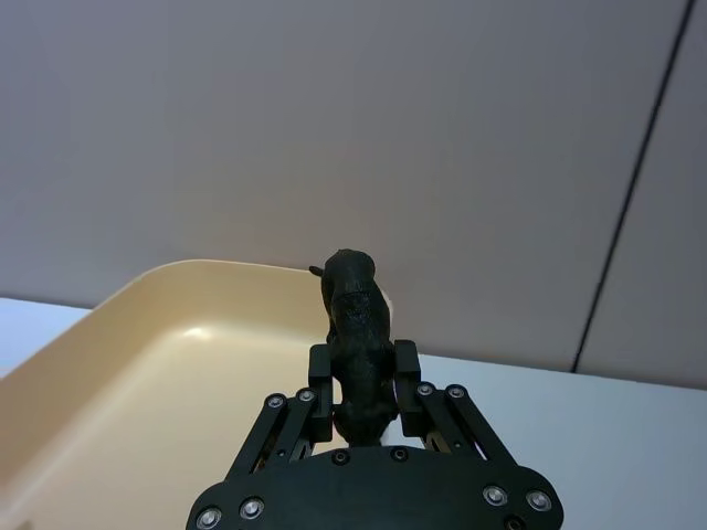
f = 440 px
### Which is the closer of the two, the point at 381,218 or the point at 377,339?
point at 377,339

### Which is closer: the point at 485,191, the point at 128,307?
point at 485,191

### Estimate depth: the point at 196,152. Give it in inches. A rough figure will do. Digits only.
14

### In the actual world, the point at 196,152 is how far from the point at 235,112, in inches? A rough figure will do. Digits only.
2

